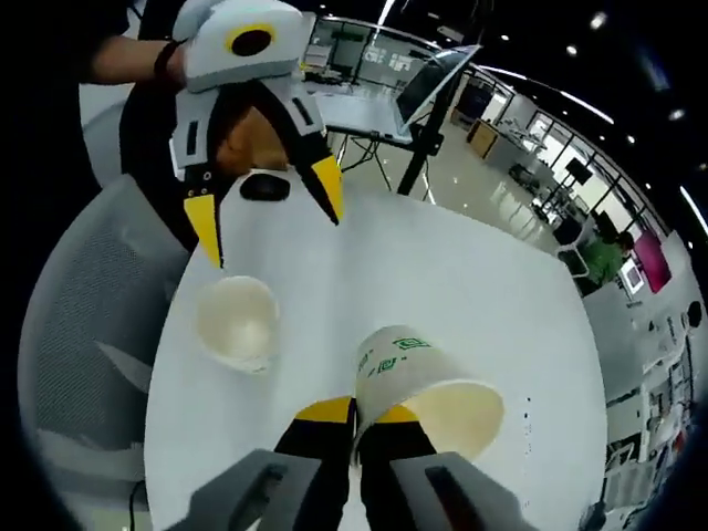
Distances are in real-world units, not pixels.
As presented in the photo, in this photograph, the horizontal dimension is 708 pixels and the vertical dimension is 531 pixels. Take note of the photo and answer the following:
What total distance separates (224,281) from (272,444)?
0.618 feet

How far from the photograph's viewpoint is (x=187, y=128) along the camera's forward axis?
98 mm

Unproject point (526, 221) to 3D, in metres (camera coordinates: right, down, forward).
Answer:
(2.431, -0.895, 2.578)

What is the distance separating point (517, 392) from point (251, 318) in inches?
17.67

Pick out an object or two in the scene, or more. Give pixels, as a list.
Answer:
- plain cup (238, 320)
- laptop (437, 77)
- chair (89, 320)

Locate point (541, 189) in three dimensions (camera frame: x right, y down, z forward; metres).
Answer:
(3.721, -1.898, 3.253)

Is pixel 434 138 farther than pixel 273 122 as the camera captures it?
Yes

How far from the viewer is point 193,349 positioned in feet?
0.78

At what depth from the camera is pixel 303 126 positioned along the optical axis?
0.14 metres

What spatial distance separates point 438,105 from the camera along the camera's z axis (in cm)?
39.8

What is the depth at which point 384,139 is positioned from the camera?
0.36 metres

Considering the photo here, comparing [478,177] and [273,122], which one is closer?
[273,122]

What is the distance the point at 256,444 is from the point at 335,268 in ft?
0.90

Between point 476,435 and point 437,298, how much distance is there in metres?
0.31

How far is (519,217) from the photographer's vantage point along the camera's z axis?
256.9cm

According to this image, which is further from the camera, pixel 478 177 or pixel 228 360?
pixel 478 177

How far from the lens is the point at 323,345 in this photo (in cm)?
29.2

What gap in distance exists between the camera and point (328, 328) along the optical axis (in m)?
0.31
